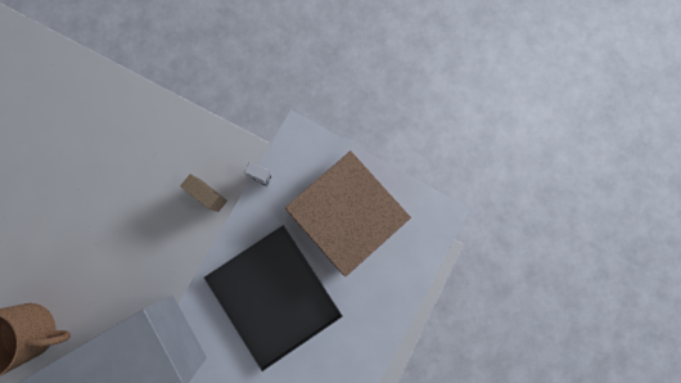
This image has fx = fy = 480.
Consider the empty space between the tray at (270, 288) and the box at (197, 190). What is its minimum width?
Approx. 0.073 metres

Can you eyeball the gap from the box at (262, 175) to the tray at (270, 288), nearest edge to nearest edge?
Approx. 0.064 metres

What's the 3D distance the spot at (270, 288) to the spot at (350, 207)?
Approx. 0.181 metres

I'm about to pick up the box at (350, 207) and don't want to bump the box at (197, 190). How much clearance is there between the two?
Approx. 0.093 metres

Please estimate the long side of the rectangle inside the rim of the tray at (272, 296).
Approx. 0.159 metres

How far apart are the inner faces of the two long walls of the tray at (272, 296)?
Approx. 0.140 metres

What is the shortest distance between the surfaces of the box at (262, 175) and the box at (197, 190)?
Approx. 0.049 metres

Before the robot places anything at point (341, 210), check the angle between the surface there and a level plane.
Approx. 0 degrees

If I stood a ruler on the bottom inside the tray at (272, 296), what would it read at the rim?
Approx. 0.019 metres

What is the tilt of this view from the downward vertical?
Approx. 7 degrees

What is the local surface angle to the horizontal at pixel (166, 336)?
Approx. 89 degrees

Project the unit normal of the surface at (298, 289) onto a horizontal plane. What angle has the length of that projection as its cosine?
Approx. 90 degrees

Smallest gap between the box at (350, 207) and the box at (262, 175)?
Approx. 0.046 metres

